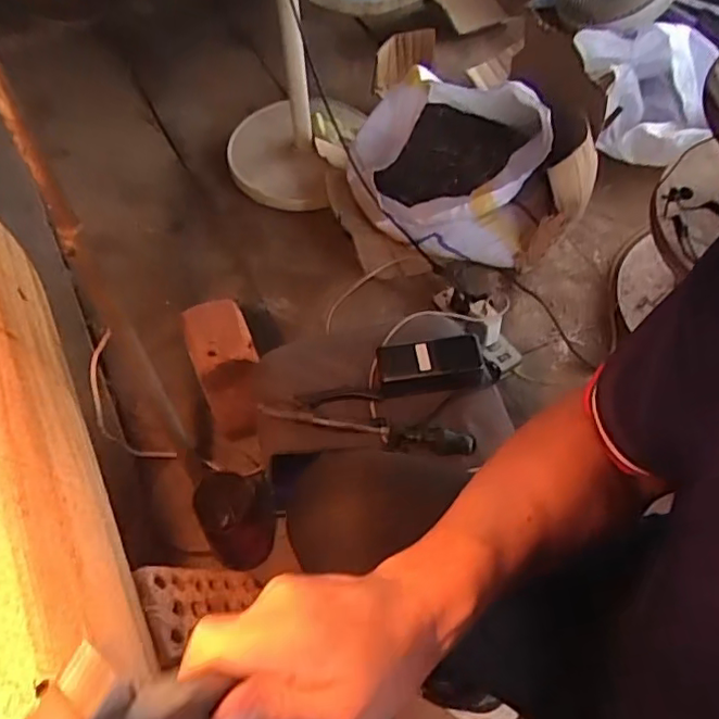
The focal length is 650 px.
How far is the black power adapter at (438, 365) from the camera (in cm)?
83.0
